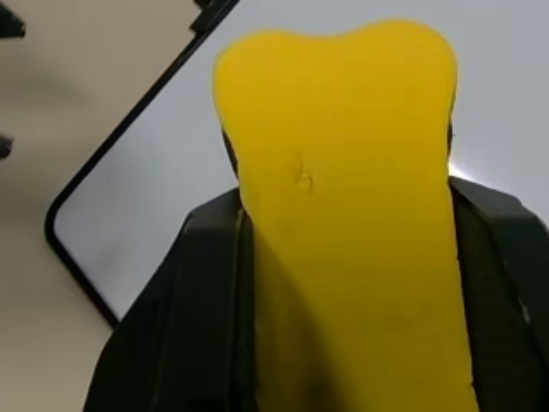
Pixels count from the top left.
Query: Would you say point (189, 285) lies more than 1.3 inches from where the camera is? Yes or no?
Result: Yes.
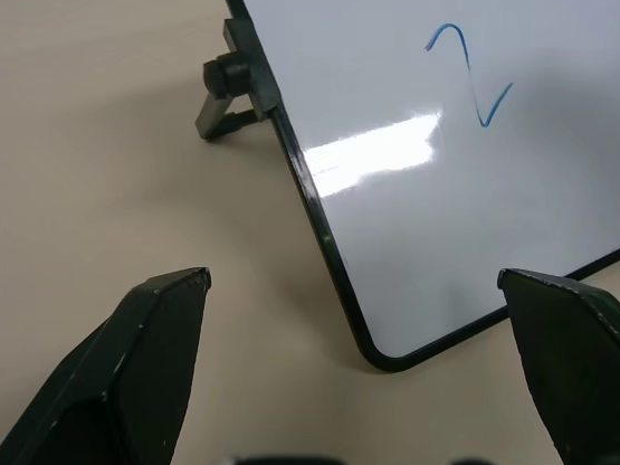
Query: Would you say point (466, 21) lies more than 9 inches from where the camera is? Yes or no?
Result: No.
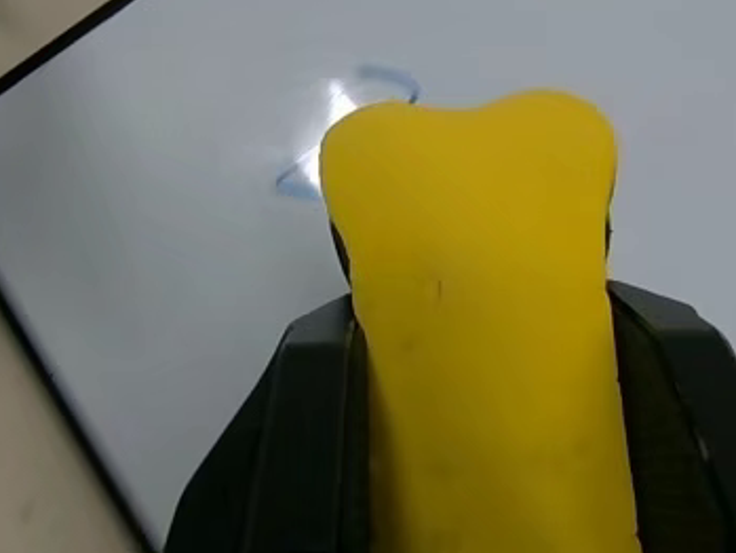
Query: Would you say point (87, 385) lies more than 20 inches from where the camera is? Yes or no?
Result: No.
